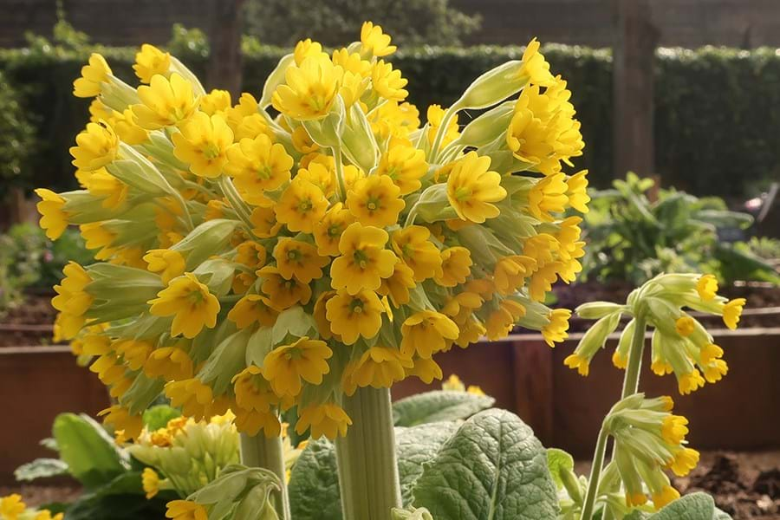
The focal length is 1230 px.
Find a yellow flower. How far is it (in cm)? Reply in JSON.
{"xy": [362, 259], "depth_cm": 24.5}
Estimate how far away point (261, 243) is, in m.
0.26
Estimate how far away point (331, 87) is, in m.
0.26
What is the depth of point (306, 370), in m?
0.25
